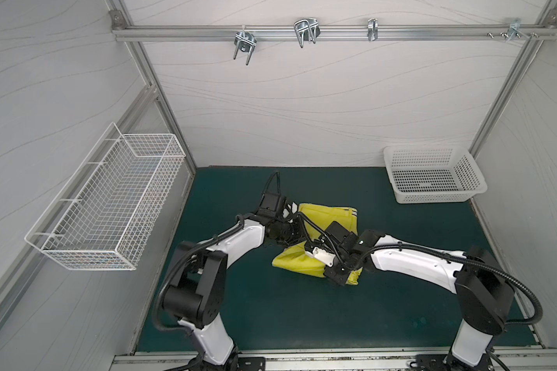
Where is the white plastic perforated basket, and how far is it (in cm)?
(443, 173), 122.0 cm
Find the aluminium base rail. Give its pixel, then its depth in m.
(287, 370), 0.765 m
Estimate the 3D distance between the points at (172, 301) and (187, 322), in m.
0.06
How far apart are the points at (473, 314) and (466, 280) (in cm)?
6.5
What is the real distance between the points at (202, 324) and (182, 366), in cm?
25.2
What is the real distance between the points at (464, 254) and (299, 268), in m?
0.47
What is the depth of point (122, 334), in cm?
80.6
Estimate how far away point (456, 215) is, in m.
1.09
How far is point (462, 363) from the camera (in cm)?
64.2
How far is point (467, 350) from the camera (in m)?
0.61
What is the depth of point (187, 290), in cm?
49.1
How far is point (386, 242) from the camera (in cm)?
61.3
